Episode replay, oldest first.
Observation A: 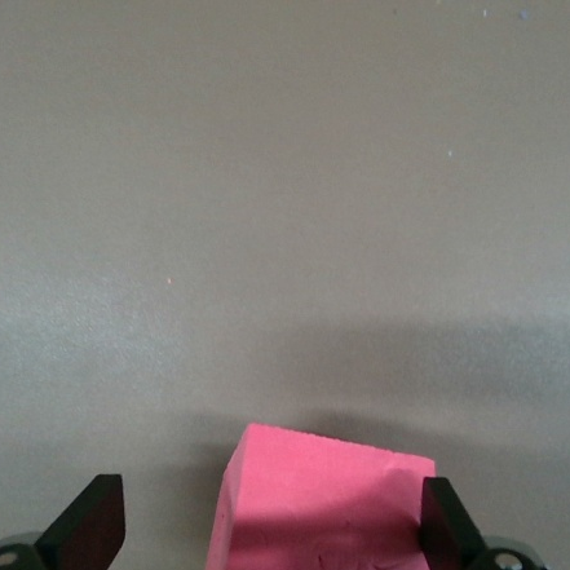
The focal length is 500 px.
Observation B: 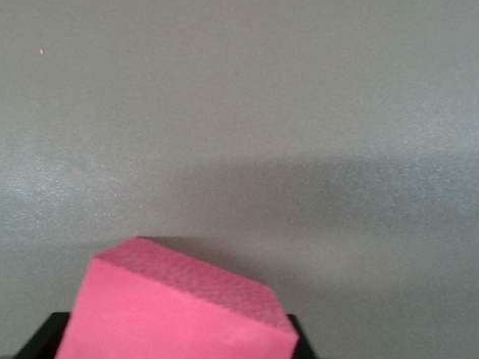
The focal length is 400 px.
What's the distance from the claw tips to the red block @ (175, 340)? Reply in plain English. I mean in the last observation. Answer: approx 67 mm
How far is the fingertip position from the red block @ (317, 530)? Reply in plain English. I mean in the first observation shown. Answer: It's 25 mm.
